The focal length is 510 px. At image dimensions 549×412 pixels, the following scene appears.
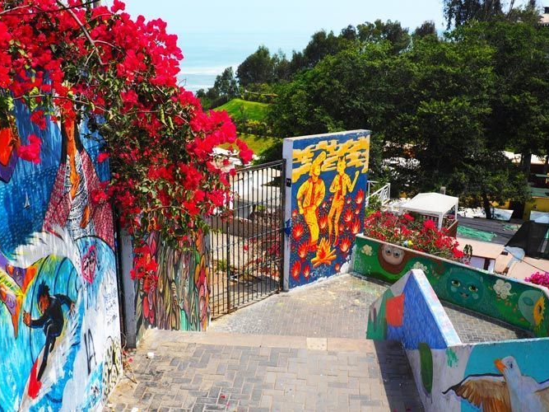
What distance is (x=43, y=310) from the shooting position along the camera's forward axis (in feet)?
12.3

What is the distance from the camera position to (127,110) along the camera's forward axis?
4.25 metres

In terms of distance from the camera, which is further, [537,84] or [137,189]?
[537,84]

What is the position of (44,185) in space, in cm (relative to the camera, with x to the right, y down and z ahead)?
(-173, -15, 374)

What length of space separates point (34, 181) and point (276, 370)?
12.2ft

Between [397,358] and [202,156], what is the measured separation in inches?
148

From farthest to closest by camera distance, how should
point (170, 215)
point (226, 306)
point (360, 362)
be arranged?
point (226, 306) > point (360, 362) > point (170, 215)

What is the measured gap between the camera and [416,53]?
2867 cm

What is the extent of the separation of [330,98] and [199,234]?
19.4m

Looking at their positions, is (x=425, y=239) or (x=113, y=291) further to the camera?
(x=425, y=239)

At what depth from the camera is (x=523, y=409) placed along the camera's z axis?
3.91 m

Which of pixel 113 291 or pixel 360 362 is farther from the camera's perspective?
pixel 360 362

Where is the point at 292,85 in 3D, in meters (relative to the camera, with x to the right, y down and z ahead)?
(1.01, -6.84, 29.18)

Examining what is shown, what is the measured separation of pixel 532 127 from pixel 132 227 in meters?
23.4

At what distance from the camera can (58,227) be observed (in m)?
4.00

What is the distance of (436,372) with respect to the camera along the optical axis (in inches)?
206

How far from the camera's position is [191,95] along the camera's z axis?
4.59m

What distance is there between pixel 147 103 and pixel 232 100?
5602 centimetres

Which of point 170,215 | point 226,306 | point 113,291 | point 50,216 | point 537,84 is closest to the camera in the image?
point 50,216

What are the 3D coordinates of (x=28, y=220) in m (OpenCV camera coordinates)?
(-1.74, 0.10, 3.52)

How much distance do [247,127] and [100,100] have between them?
42752 mm

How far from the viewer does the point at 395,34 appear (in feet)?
175

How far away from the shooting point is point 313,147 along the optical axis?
1064cm
